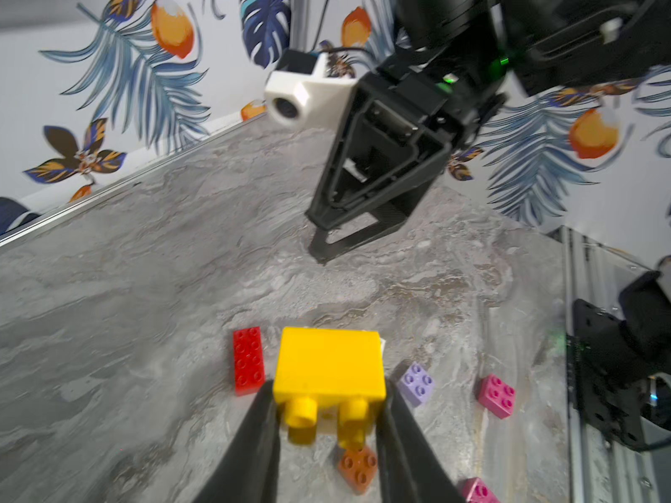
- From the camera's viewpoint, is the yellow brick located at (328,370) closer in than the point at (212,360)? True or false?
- true
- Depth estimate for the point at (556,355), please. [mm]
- roughly 424 millimetres
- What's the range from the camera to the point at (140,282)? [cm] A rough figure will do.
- roughly 37 centimetres
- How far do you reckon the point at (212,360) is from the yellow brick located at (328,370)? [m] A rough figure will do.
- roughly 0.29 metres
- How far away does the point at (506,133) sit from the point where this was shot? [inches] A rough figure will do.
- roughly 23 inches
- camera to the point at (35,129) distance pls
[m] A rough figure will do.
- roughly 0.38 metres
